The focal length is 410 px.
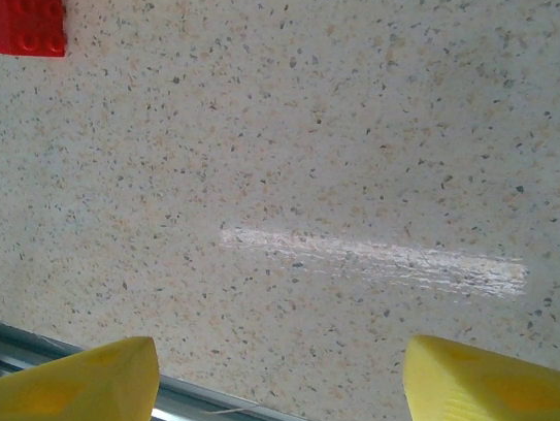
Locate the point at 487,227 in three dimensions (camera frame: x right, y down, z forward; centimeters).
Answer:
(8.4, 0.7, 16.5)

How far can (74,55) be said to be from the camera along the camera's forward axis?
22.1 cm

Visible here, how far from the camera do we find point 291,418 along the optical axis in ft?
0.785

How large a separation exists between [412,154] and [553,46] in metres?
0.059

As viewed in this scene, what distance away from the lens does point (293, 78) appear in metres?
0.177

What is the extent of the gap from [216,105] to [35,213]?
0.549ft

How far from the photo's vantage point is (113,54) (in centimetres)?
21.0

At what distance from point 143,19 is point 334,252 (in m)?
0.148

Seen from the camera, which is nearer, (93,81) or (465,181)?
(465,181)

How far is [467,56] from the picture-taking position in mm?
149

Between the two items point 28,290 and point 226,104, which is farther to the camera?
point 28,290

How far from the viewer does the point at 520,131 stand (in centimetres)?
15.0

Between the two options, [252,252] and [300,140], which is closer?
[300,140]

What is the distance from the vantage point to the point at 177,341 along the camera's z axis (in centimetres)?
25.6

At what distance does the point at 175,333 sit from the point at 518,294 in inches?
7.53

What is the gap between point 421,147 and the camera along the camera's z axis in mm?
165

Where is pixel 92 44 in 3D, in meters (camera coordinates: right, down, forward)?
(-0.101, -0.089, 0.214)
